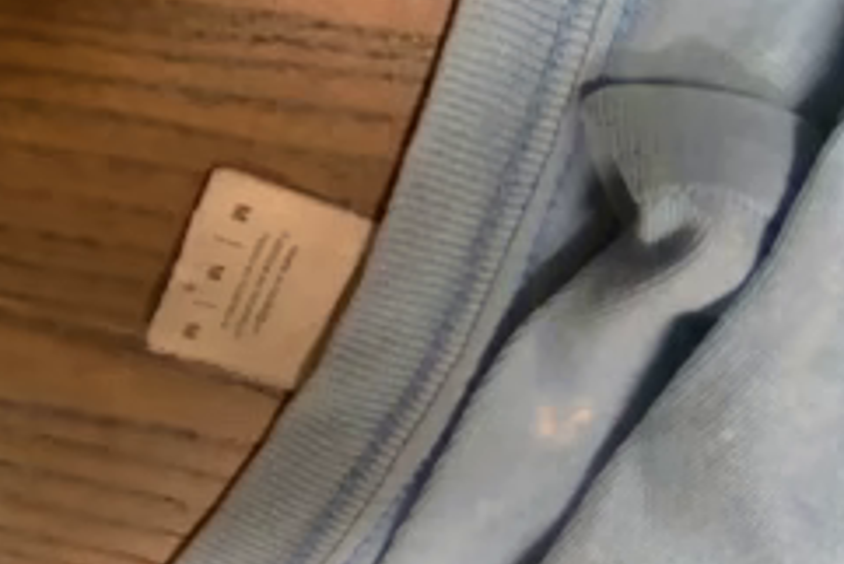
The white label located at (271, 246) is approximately 22 millimetres in width.
